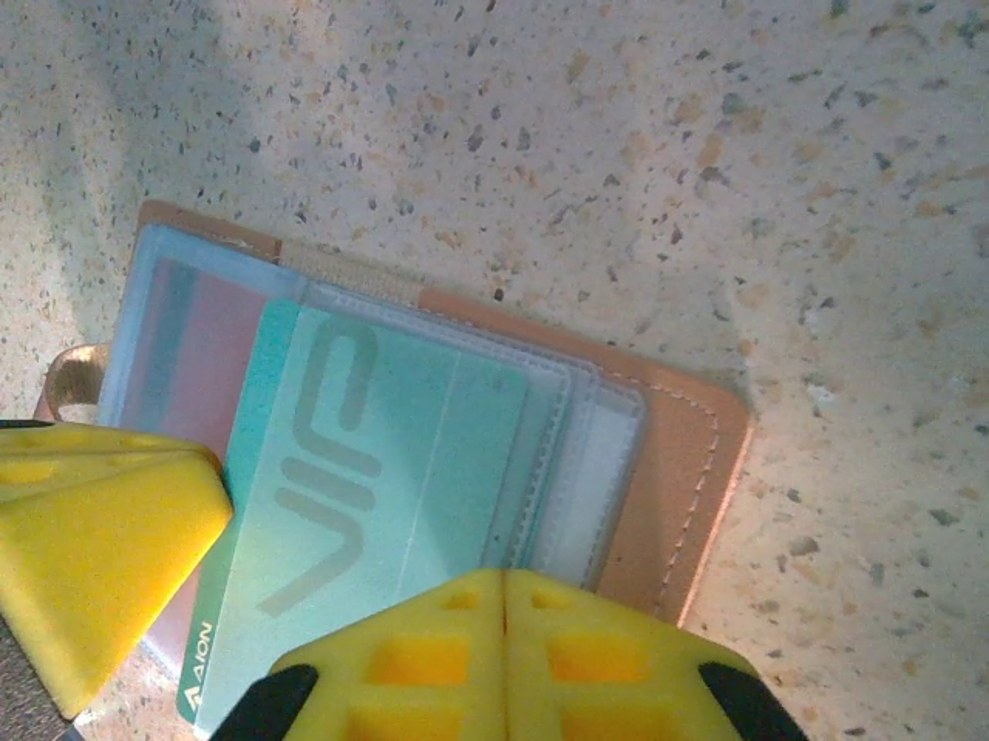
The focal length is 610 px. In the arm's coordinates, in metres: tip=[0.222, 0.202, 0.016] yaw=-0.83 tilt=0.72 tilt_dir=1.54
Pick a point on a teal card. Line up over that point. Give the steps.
Teal card: pixel (387, 494)
Where the gripper would land: (534, 585)
Gap right in the image: about -0.023 m
Gap up in the image: about 0.015 m
Image right, in the arm's axes = (cos(yaw), sin(yaw)) = (cos(-0.83), sin(-0.83)) = (0.675, -0.738)
Image up, in the arm's axes = (-sin(yaw), cos(yaw)) = (0.738, 0.675)
Move = gap right * image right + gap up * image up = -0.023 * (0.675, -0.738) + 0.015 * (0.738, 0.675) = (-0.004, 0.027) m
New position = tip + move = (0.222, 0.202) + (-0.004, 0.027) = (0.218, 0.229) m
Length of the move = sqrt((-0.004)^2 + 0.027^2) = 0.027 m
Lined up before moving (within 0.02 m)? 0.027 >= 0.02, so no
